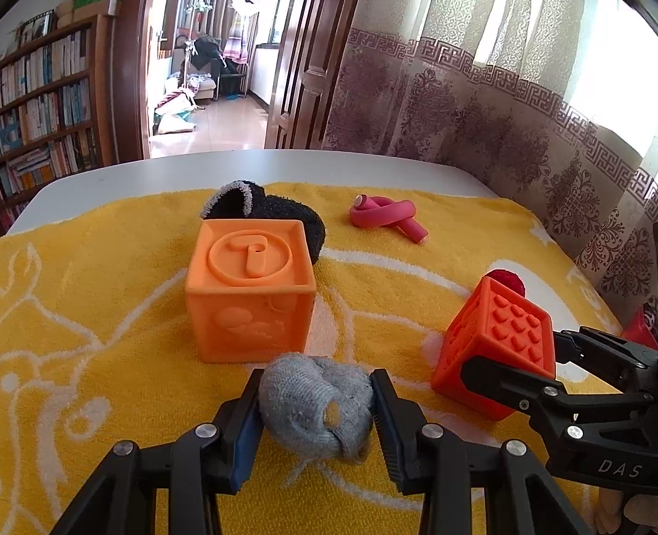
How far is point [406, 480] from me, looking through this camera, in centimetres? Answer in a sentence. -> Point [406, 480] is at a depth of 6 centimetres.
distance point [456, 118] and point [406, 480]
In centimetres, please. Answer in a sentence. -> The distance separating point [456, 118] and point [406, 480] is roughly 64 centimetres.
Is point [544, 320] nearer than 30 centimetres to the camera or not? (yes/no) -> yes
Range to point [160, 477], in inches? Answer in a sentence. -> The depth of point [160, 477] is 2 inches.
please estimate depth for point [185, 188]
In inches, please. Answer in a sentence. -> The z-distance from the camera to point [185, 188] is 11 inches.
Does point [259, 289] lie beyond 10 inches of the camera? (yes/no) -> no
